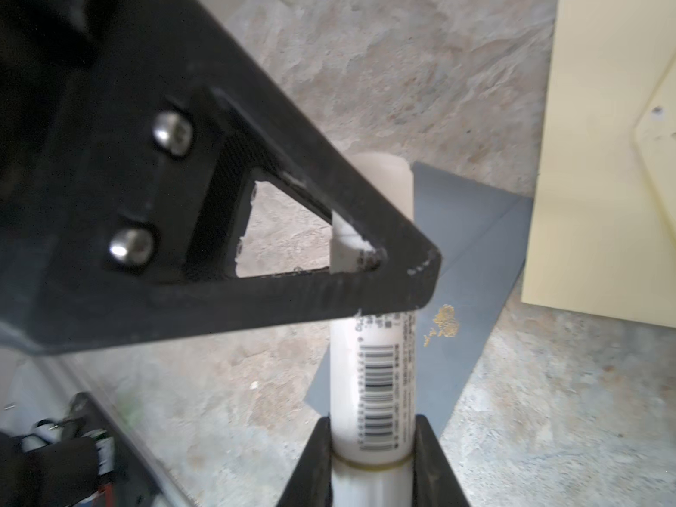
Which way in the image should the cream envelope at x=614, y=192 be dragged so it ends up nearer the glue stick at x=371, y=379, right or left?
left
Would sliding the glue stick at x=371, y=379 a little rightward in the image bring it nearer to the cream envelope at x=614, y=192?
yes
